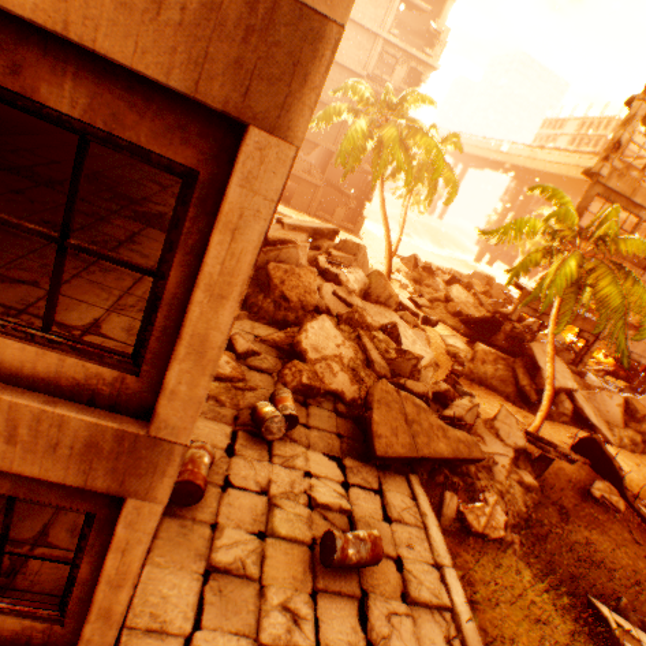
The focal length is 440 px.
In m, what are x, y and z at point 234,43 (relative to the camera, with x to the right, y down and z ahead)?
(-0.47, -1.50, 2.42)

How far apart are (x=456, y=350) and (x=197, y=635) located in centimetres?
1722

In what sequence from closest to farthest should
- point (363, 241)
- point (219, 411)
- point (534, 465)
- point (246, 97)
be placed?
point (246, 97)
point (219, 411)
point (534, 465)
point (363, 241)

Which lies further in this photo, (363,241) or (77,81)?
(363,241)

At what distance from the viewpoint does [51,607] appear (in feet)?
14.5

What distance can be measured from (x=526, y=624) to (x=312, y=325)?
8.69 metres

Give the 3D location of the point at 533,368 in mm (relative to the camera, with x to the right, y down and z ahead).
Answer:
(9571, 2059, 19163)

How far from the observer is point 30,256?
5256mm

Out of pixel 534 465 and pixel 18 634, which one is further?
pixel 534 465

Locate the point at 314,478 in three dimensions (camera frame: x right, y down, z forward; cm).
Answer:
(-15, 318, 886)

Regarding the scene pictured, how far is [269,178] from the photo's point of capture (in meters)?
2.71

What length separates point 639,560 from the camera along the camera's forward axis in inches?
467

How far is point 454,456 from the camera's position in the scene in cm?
1084

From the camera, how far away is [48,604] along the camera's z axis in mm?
4420

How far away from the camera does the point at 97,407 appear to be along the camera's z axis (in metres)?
3.43

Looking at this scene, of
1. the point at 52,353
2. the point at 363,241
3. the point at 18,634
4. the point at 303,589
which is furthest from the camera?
the point at 363,241

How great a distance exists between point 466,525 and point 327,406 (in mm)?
4404

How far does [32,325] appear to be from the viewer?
323 centimetres

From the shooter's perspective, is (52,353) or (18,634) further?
(18,634)

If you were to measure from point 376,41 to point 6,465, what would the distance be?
40196 mm

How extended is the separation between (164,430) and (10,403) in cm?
104

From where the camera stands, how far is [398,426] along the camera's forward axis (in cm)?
1042

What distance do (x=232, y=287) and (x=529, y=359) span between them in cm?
1950
